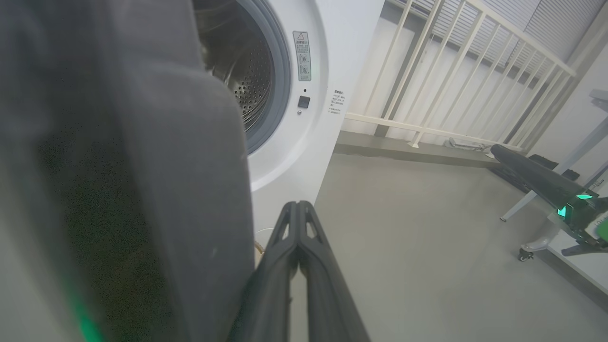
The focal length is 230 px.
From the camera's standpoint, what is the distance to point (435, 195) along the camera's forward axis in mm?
1273

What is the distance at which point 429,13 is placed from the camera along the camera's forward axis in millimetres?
1197

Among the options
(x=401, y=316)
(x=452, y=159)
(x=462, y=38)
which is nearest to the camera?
(x=401, y=316)

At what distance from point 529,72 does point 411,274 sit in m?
1.78

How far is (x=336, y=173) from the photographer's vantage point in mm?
1240

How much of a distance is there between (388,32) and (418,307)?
50.61 inches

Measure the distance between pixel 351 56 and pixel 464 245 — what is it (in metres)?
0.92

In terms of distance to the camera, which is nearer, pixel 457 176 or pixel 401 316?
pixel 401 316

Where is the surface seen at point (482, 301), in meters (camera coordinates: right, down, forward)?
(0.561, 0.429, 0.705)

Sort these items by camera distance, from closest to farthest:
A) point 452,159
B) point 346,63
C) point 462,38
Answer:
point 346,63
point 462,38
point 452,159

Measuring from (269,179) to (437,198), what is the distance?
3.546ft

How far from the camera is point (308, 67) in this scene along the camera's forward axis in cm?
42.8

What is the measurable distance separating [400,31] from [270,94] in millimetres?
1161

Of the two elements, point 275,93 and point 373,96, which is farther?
point 373,96

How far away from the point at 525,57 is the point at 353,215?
5.379 feet

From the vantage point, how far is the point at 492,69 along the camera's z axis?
1.46 meters

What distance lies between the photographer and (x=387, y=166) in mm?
1467

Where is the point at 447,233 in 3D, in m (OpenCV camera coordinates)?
(0.614, 0.293, 0.984)

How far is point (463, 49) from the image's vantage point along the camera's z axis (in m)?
1.28

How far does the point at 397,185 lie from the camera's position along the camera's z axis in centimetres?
127.9

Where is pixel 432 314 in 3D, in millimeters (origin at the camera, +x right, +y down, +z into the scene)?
(363, 419, 638)

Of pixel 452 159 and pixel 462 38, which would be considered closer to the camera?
pixel 462 38

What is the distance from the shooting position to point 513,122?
1802 millimetres
